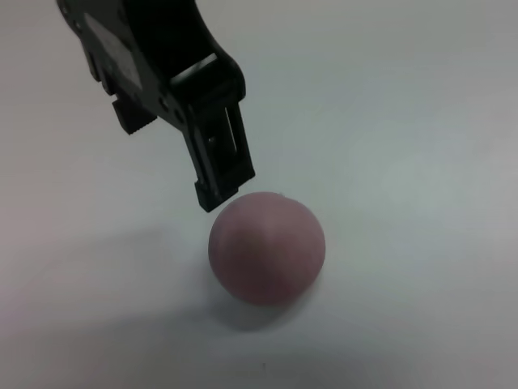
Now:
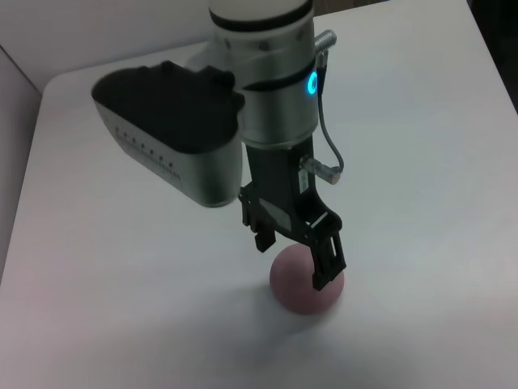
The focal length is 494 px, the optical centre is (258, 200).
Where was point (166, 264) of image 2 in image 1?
[53, 219]
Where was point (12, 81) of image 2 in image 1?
out of view
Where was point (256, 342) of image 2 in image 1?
[197, 333]
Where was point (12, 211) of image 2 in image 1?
out of view
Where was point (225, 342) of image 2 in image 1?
[149, 335]
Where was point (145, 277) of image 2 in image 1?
[22, 240]
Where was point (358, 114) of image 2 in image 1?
out of view
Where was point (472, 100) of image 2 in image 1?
out of view
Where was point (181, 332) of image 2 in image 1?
[82, 323]
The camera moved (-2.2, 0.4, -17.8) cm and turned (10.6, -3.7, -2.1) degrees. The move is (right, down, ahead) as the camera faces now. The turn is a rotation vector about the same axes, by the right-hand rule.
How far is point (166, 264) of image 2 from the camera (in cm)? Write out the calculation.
Same point in image 1: (53, 219)
Lens distortion: small
With the camera's turn undone = (53, 219) rotated by (-10.6, 3.7, 2.1) degrees = (83, 304)
Shift in x = 83 - 166 = -83 px
Pixels from centre = 83 - 258 = -175 px
Depth = (focal length * move right - pixels from centre * move ahead) / shift = (494 * (-2.2) - (-175) * (-17.8)) / (-83) = (-1086.8 - 3115) / (-83) = -4201.8 / (-83) = 50.6 cm
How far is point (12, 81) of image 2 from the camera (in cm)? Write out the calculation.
Same point in image 1: out of view, so can't triangulate
Depth by eye ~ 71.5 cm
